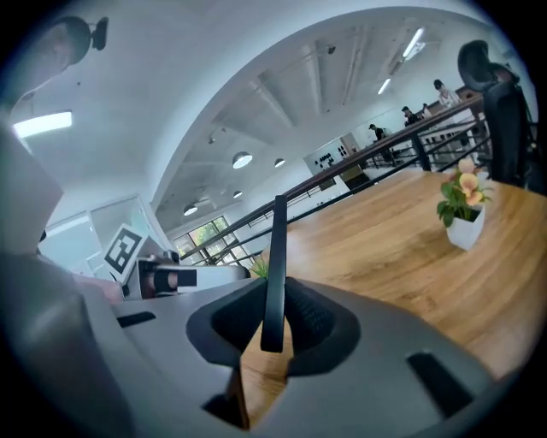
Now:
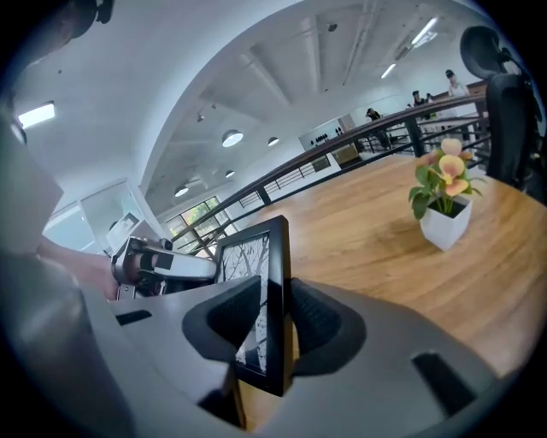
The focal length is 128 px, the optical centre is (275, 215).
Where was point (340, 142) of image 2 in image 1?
[352, 162]
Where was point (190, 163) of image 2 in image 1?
[199, 184]
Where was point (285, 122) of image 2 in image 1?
[291, 144]
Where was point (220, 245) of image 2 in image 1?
moved
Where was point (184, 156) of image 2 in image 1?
[194, 177]
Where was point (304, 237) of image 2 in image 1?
[340, 254]
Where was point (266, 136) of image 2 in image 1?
[272, 158]
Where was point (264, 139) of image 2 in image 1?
[271, 161]
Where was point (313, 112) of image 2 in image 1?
[316, 133]
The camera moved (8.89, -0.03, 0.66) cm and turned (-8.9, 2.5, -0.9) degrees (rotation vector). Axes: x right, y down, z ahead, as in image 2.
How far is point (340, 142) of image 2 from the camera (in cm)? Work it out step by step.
Match in image 1: (352, 162)
Lens distortion: too large to triangulate
Estimated depth ≈ 72.6 cm
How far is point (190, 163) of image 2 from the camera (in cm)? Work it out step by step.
Match in image 1: (199, 184)
Lens distortion: too large to triangulate
Estimated depth ≈ 407.0 cm
